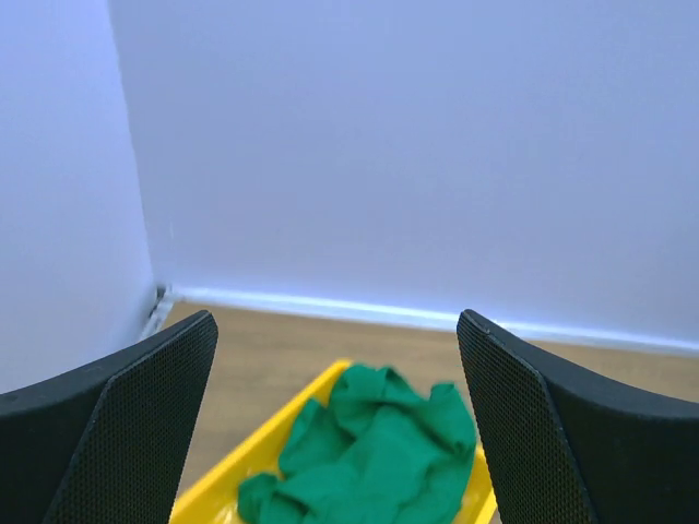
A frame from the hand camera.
Input: Which is the more distant of the spot at pixel x=552, y=191 and the spot at pixel x=540, y=63?
Output: the spot at pixel x=552, y=191
Input: How far away does the spot at pixel x=388, y=362 sit from the point where this was shot in centimetres?
Output: approximately 66.9 cm
Input: Is the spot at pixel x=413, y=224 nearer the camera than the spot at pixel x=63, y=108, or is it the reverse?
Output: the spot at pixel x=63, y=108
Input: Estimate the camera's range to the spot at pixel x=76, y=337. [centimetres]
Output: approximately 52.8 cm
